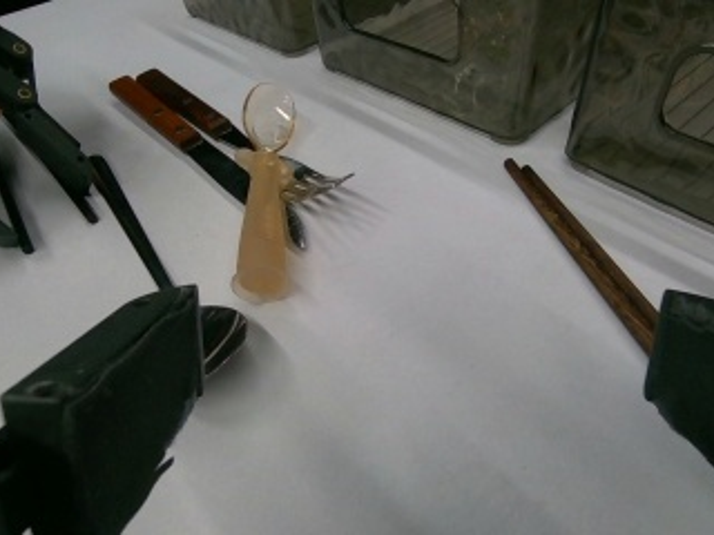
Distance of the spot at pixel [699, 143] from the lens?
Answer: 16.3 cm
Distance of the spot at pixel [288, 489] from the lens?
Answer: 13.8 cm
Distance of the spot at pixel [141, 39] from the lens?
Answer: 38.2 cm
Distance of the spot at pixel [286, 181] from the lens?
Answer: 22.3 cm
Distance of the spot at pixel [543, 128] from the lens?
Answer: 23.3 cm
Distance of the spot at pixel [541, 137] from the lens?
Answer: 22.9 cm
